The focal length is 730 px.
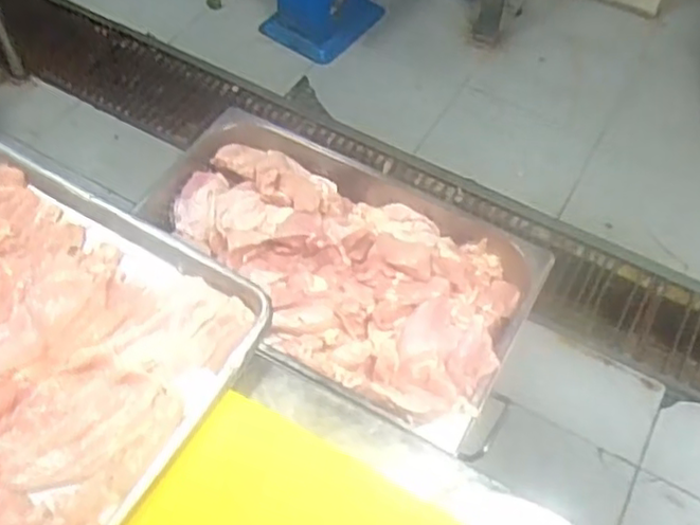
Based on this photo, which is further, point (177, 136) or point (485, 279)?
point (177, 136)

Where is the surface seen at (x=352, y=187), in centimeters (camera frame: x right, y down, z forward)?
(0.3, -10.9, 106.4)

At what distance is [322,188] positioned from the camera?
3.356ft

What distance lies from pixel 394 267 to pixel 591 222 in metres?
1.029

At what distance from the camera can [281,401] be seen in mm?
618

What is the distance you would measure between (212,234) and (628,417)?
0.970 m

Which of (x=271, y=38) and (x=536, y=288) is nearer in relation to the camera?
(x=536, y=288)

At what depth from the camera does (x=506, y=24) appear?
2.234 metres

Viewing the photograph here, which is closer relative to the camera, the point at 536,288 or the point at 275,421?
the point at 275,421

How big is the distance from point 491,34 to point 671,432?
4.077 ft

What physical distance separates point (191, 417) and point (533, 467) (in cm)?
98.1

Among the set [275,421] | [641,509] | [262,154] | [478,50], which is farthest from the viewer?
[478,50]

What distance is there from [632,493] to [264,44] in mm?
1606

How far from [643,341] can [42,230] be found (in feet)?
4.686

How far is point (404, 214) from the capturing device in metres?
1.030

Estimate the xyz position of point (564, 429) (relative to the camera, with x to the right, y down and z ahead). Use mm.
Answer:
(433, 336, 1468)

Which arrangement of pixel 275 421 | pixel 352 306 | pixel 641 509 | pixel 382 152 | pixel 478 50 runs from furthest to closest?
pixel 478 50
pixel 382 152
pixel 641 509
pixel 352 306
pixel 275 421

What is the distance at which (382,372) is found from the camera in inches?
34.95

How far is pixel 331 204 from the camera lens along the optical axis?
101.5 centimetres

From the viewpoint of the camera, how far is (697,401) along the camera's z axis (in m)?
1.522

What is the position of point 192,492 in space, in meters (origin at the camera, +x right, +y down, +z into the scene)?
(-0.113, 0.165, 0.521)

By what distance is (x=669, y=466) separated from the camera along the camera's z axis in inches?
56.53

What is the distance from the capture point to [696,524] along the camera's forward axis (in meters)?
1.369
